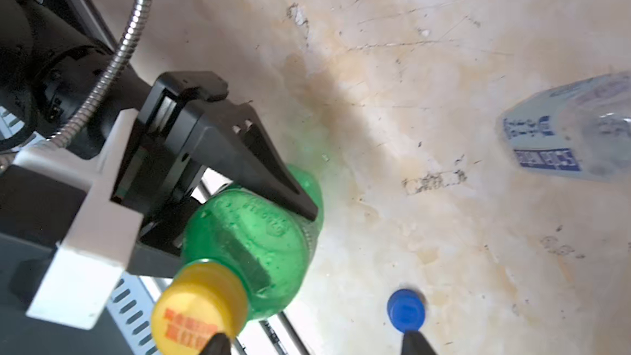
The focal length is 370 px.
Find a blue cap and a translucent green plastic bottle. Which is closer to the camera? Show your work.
Blue cap: at (406, 309), depth ~ 32.3 cm
Translucent green plastic bottle: at (242, 231), depth ~ 17.1 cm
Depths: 17.1 < 32.3
Closer: translucent green plastic bottle
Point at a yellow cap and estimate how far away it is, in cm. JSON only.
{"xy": [201, 307], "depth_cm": 12.6}
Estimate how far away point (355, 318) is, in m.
0.335
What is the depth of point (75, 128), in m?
0.173
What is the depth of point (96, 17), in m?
0.356
